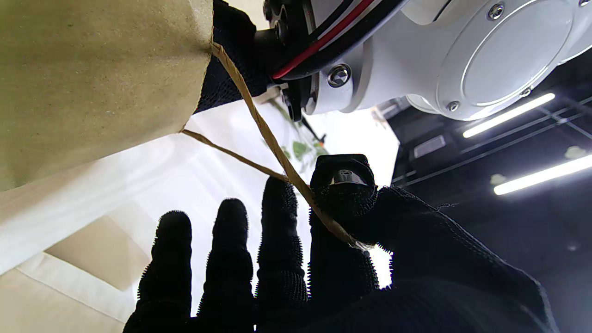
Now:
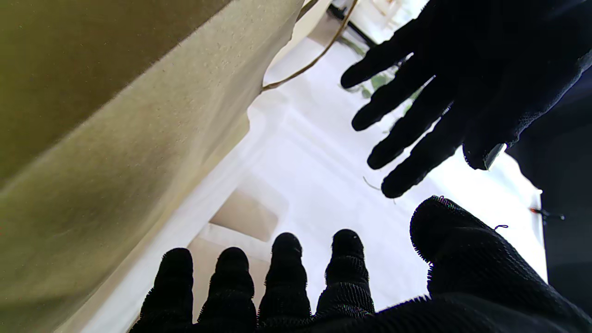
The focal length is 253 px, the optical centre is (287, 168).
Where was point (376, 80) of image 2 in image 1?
[298, 146]
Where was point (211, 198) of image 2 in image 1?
[62, 220]
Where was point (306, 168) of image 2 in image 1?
[205, 210]
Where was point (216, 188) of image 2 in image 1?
[75, 208]
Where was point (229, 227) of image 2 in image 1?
[73, 264]
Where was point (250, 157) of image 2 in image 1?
[139, 183]
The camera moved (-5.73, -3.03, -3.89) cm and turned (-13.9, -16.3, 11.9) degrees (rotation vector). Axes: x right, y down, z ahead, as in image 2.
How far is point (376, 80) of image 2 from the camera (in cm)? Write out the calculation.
In image 1: (298, 146)
Lens distortion: small
Without the rotation = (298, 146) rotated by (13.9, 16.3, -11.9) degrees = (363, 68)
Parallax in x = 363 - 376 = -13 px
Pixels from centre = 363 - 287 = 76 px
Depth = (focal length × move right - pixels from centre × move ahead) / parallax = (253 × (-5.73) - 76 × (-3.89)) / (-13) = (-1449.69 - (-295.64)) / (-13) = -1154.05 / (-13) = 88.8 cm
